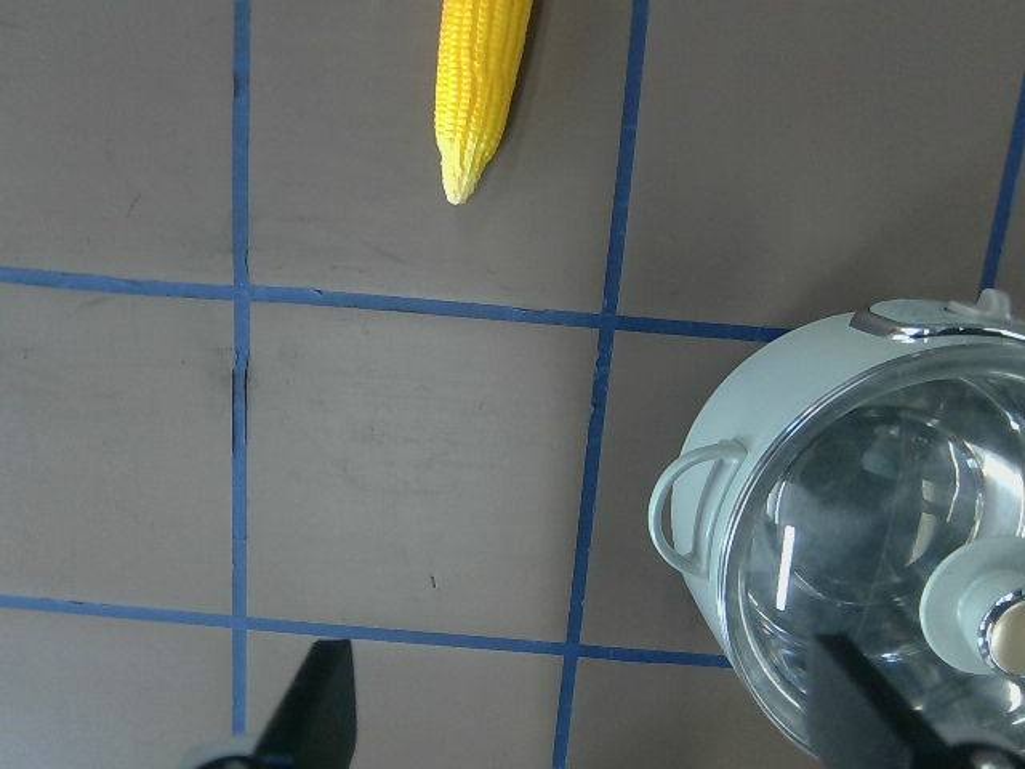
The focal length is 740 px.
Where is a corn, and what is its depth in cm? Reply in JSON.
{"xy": [478, 88], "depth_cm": 42.1}
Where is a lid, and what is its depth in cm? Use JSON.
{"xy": [865, 513], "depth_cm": 44.6}
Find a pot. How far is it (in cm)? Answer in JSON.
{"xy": [769, 402], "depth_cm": 38.9}
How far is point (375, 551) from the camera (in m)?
0.523
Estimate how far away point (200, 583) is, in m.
0.532
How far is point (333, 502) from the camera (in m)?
0.516
